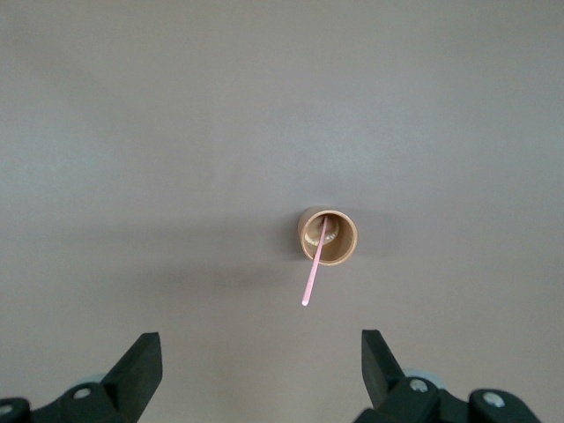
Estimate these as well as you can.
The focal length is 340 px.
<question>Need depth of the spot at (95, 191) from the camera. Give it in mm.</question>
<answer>608 millimeters</answer>
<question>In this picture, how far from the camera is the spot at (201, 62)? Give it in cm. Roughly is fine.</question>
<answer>58 centimeters</answer>
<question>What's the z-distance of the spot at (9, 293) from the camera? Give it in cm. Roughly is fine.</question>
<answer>63 centimeters</answer>
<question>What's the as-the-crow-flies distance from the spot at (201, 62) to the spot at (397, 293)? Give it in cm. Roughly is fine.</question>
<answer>54 centimeters</answer>
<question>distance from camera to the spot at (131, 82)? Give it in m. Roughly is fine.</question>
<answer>0.59 meters</answer>
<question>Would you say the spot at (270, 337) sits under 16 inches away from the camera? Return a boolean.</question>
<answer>False</answer>
